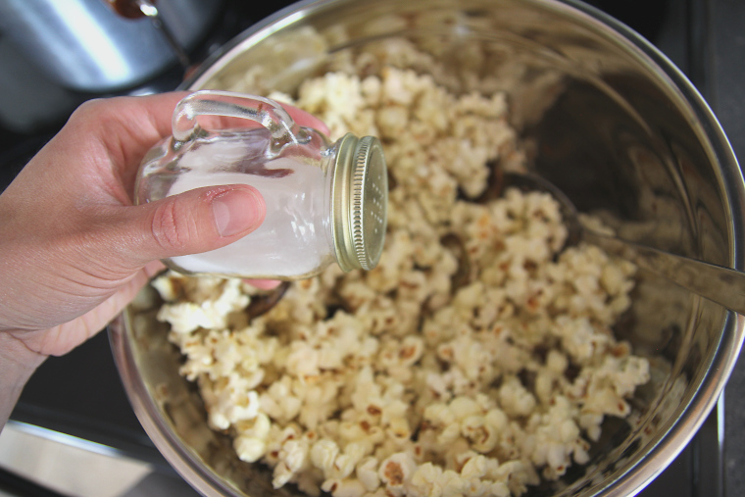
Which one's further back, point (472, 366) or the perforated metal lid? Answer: Point (472, 366), by depth.
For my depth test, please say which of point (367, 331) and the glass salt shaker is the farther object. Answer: Point (367, 331).
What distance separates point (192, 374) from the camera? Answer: Its depth is about 23.3 centimeters.
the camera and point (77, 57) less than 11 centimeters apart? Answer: no
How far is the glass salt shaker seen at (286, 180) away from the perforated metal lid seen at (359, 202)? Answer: About 2.5 centimeters.
